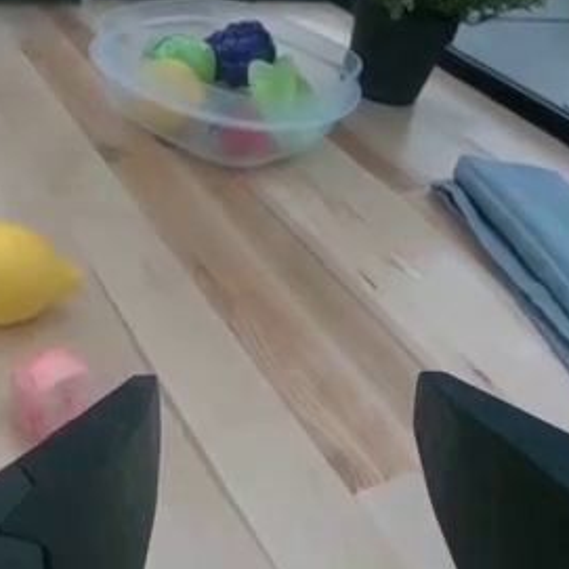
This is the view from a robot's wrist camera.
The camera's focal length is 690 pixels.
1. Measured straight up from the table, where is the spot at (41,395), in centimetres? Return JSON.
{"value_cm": 2.1}
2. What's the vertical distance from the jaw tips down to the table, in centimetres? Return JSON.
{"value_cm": 13.0}
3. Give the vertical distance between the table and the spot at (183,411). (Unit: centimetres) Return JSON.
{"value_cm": 0.0}
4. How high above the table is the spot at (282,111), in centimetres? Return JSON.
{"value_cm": 3.9}
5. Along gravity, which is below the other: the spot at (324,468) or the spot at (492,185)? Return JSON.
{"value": "spot at (324,468)"}
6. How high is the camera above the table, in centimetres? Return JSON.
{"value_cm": 20.9}
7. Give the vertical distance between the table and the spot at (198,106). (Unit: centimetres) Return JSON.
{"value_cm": 3.7}
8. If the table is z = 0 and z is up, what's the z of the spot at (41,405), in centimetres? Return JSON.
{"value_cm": 1.7}
